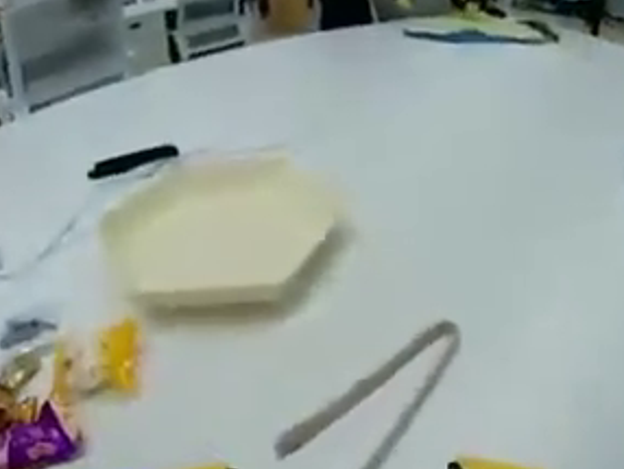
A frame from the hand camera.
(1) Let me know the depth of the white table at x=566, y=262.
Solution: 14.0 inches.
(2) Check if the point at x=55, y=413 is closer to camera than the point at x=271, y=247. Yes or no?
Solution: Yes.
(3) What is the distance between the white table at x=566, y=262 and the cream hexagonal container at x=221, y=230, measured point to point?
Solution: 12.1 inches.
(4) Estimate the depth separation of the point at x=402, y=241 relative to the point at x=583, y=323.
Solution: 3.8 inches.
